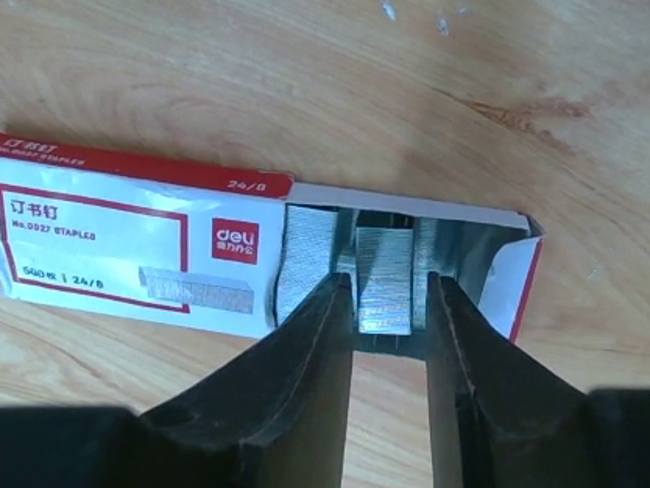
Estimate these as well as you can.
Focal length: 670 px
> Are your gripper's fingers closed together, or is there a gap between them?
There's a gap between them
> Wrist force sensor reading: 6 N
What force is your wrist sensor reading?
My wrist sensor is reading 6 N.
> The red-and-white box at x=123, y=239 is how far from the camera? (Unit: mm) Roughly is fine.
150
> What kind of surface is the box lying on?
A light wood-grain surface
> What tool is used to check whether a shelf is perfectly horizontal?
A spirit level
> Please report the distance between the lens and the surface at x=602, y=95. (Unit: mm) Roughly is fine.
127
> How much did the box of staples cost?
I can't tell what it cost from a photo.
